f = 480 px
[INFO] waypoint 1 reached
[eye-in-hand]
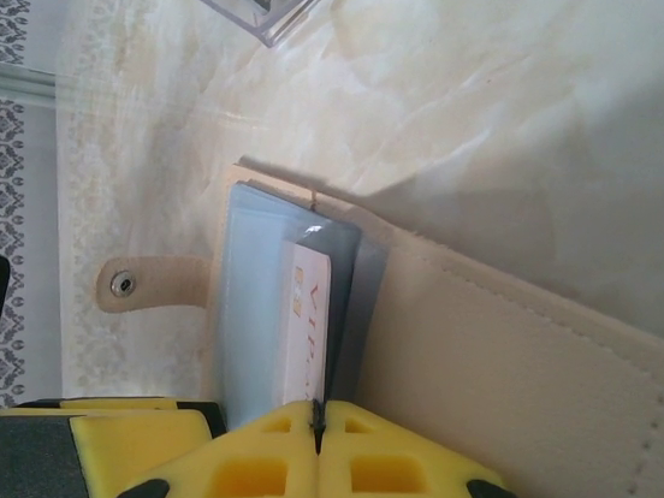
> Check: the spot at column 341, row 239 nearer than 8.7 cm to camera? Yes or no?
no
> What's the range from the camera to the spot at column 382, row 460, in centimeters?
7.0 cm
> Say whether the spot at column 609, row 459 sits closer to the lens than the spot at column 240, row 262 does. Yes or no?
yes
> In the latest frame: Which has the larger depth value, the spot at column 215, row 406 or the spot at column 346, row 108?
the spot at column 215, row 406
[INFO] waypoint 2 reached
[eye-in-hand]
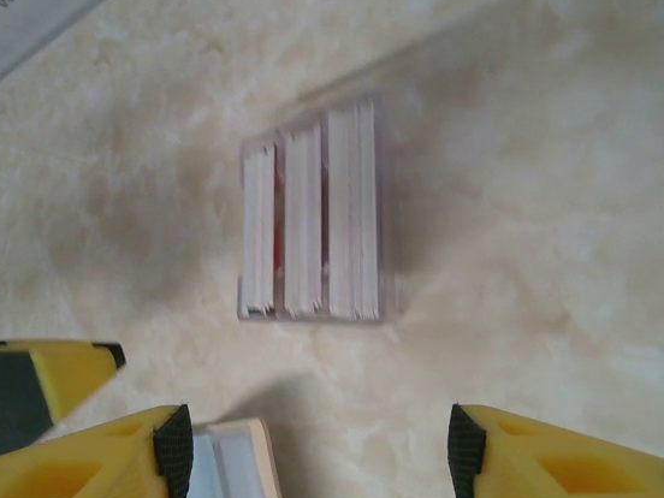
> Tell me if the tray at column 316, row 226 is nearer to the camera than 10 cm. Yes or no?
no
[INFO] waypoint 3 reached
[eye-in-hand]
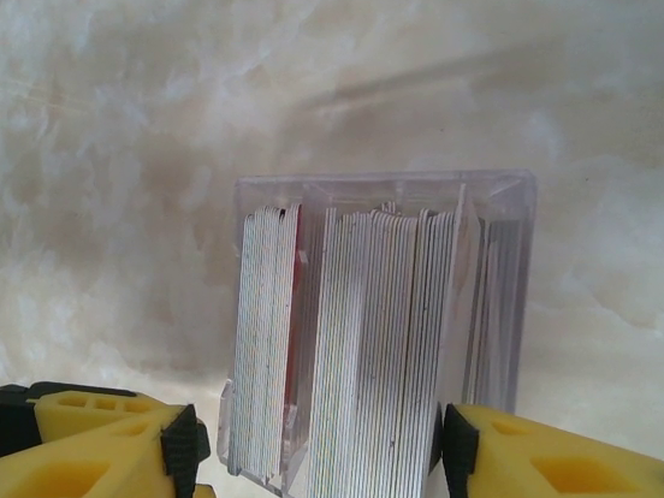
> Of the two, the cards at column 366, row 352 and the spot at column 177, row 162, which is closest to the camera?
the cards at column 366, row 352
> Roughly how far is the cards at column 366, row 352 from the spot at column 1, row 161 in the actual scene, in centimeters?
32.7 cm
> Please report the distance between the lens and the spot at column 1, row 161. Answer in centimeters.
32.3 cm
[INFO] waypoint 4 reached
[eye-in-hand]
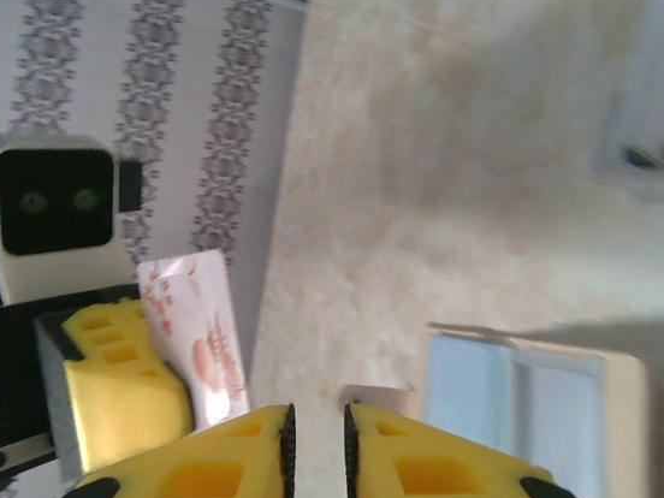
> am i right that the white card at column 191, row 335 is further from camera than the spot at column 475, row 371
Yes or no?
no
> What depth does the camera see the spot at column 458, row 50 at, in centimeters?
31.0 cm
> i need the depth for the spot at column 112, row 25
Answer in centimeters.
67.7 cm
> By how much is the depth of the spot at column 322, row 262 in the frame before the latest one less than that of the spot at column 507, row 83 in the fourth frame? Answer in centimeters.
13.1 cm
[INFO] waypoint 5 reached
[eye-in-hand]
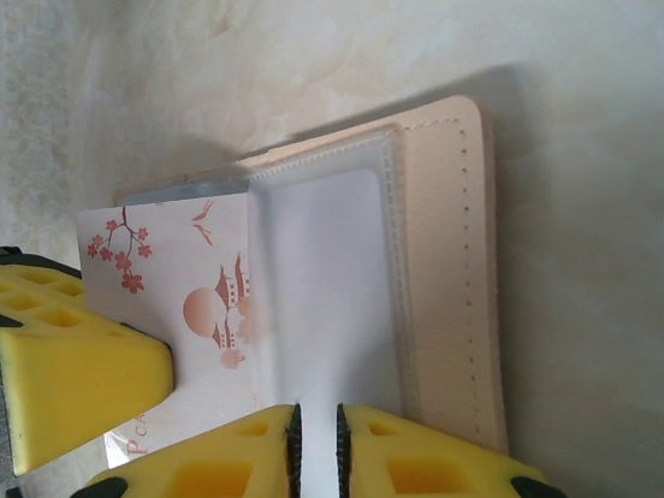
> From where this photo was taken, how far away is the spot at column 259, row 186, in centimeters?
11.4 cm
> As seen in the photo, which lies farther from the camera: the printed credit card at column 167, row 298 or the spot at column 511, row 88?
the printed credit card at column 167, row 298
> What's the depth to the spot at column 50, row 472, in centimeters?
34.0 cm
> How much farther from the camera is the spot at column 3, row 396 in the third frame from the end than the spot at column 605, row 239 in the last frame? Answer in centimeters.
9.6 cm
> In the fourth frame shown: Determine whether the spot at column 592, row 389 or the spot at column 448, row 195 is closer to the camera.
the spot at column 592, row 389
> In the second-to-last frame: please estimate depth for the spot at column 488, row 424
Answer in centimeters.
23.5 cm
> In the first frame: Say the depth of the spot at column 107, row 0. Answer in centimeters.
37.6 cm
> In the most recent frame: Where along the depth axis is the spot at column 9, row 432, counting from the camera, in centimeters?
10.6 cm
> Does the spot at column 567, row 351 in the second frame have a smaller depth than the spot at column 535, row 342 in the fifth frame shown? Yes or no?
no
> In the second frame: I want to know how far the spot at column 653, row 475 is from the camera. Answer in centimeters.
6.4 cm
